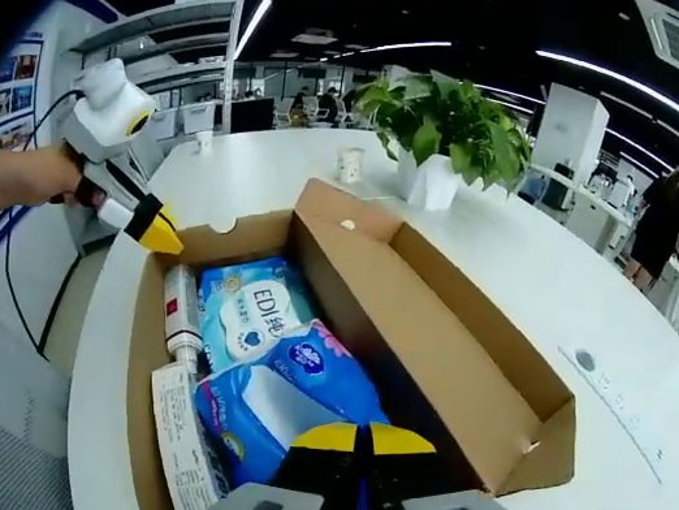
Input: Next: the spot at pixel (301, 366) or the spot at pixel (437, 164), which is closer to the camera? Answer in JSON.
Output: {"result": "spot at pixel (301, 366)"}
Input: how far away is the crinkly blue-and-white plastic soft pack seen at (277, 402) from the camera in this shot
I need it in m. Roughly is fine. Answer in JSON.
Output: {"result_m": 0.12}
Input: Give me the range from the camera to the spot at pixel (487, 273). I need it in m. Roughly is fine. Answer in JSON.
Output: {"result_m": 0.39}
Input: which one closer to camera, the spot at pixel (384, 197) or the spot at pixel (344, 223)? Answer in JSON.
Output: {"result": "spot at pixel (344, 223)"}
